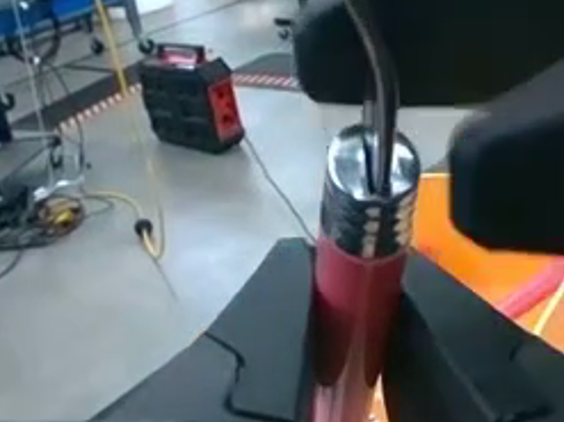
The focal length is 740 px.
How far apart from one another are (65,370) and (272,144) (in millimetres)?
1469

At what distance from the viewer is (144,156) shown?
10.946 ft

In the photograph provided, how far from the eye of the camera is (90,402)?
1.870 meters

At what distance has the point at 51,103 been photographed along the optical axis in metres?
3.874

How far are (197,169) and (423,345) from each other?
3.042m

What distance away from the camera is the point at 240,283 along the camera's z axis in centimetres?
224.5

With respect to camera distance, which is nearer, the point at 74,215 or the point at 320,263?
the point at 320,263

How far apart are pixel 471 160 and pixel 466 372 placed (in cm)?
2.1

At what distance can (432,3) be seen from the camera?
0.288 ft

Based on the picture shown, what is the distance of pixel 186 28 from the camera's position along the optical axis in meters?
5.074

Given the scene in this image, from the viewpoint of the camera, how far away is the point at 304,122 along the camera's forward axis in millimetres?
3366

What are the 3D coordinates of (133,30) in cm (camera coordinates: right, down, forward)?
(-97.7, -118.6, 476.6)

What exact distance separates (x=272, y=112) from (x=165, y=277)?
1.412 m

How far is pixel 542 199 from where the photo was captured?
0.062 meters

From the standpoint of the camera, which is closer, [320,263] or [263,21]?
[320,263]

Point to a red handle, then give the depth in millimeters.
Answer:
(345,286), 85 millimeters

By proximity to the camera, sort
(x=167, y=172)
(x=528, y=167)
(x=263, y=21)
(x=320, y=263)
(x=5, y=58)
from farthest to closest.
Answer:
1. (x=263, y=21)
2. (x=5, y=58)
3. (x=167, y=172)
4. (x=320, y=263)
5. (x=528, y=167)

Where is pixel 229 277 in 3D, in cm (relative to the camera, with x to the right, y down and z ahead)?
(-16.1, 19.7, 228.2)
